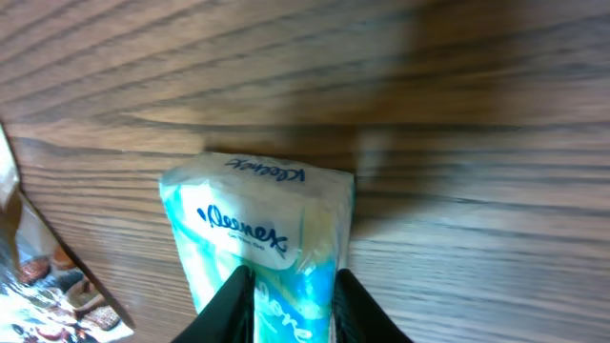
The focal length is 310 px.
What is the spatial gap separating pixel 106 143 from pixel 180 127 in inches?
1.55

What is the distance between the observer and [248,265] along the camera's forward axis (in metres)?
0.088

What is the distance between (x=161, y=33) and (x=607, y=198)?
126mm

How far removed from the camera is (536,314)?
0.320 feet

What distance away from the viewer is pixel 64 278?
0.170 metres

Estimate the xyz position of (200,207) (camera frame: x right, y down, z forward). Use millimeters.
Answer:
(-30, 11, 92)

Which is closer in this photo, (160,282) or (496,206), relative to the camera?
(496,206)

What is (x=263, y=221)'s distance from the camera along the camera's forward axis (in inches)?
3.23

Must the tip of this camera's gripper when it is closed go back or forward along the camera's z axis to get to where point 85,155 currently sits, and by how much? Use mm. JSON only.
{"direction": "forward", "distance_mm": 35}

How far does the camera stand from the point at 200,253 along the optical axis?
0.099 metres

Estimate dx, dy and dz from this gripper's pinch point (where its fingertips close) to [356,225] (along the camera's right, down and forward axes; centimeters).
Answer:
(1.8, -1.6, 0.8)

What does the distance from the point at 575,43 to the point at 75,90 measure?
0.148m

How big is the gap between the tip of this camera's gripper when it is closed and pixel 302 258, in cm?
1.9

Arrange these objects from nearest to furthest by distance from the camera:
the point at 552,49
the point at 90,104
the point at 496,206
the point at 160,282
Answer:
the point at 552,49 < the point at 496,206 < the point at 90,104 < the point at 160,282

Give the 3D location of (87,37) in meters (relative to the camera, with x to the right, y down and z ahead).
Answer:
(-0.070, -0.043, 0.099)

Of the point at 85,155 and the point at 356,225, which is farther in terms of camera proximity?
the point at 85,155

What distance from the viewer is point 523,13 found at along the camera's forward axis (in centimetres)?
6.3

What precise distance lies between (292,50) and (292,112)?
17 mm

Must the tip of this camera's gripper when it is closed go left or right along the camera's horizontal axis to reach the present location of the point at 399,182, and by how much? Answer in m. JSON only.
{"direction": "right", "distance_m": 0.029}

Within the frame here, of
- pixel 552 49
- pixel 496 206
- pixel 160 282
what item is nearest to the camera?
pixel 552 49

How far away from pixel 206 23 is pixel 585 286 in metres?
0.130

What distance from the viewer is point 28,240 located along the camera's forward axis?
6.25 inches

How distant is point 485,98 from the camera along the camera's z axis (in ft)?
0.237

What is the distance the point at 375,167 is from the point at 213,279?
6.3 centimetres

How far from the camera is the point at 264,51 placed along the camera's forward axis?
8.3 centimetres

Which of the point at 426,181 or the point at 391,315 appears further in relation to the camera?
the point at 391,315

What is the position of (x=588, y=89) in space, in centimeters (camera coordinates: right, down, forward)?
(6.1, -1.7, 6.5)
